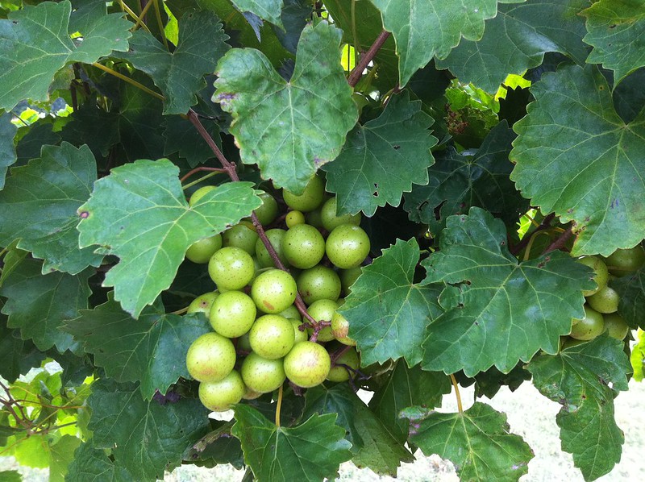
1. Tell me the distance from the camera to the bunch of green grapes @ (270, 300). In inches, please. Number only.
16.5
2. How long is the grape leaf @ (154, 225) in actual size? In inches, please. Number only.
3.2
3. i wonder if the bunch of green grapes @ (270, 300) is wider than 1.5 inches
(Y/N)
Y
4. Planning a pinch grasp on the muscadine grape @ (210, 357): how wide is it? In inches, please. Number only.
1.0
